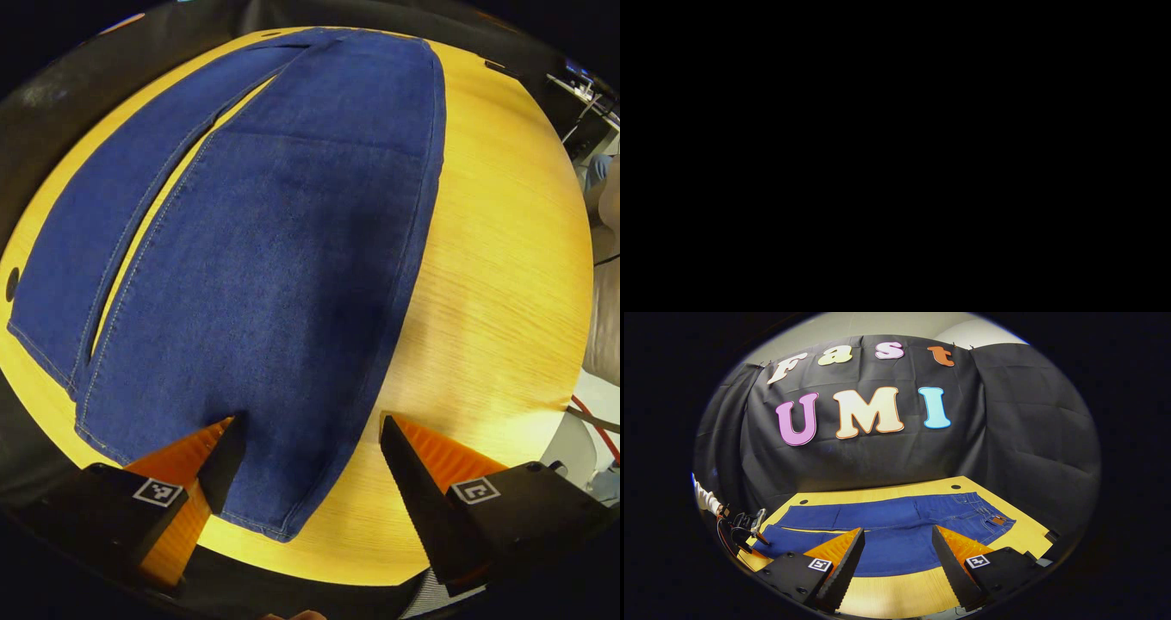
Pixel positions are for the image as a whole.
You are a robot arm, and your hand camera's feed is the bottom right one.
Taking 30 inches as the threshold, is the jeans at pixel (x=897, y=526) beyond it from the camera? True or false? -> False
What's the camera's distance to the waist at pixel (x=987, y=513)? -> ~0.437 meters
